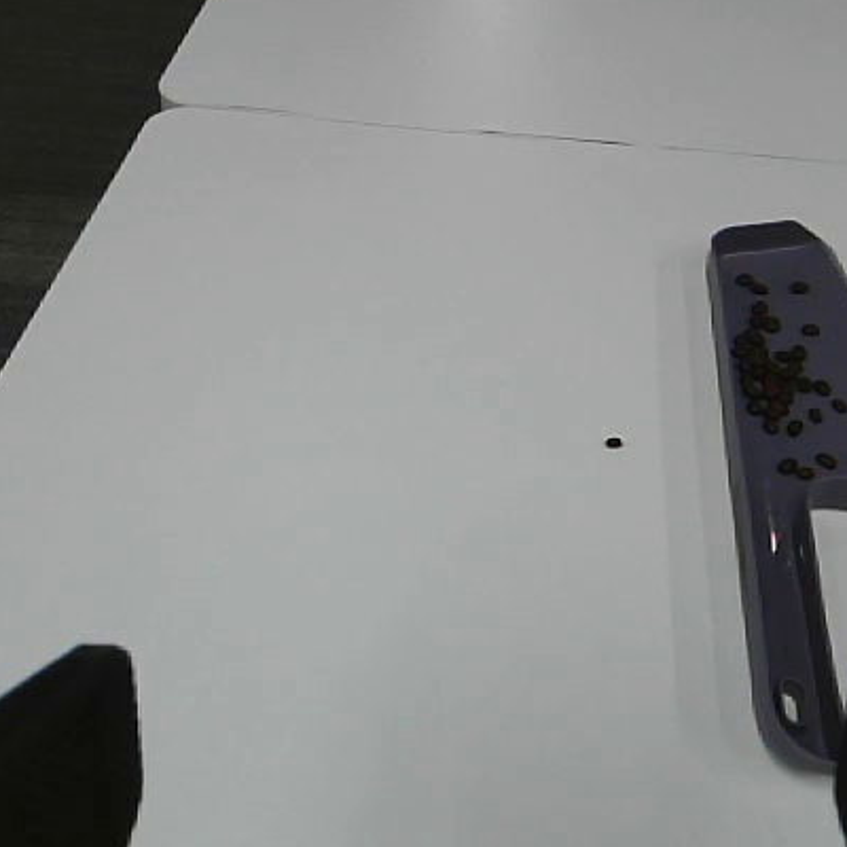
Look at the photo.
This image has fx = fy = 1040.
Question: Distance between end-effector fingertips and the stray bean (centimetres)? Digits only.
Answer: 38.8

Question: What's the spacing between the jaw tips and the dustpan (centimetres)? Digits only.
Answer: 43.2

